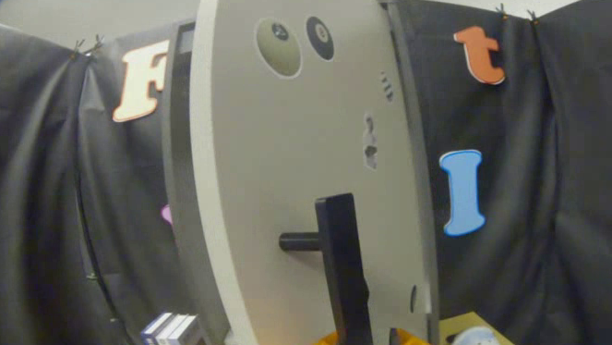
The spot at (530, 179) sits nine hundred millimetres from the camera.
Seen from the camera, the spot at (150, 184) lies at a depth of nine hundred twelve millimetres.
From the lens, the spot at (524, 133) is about nine hundred thirteen millimetres away.
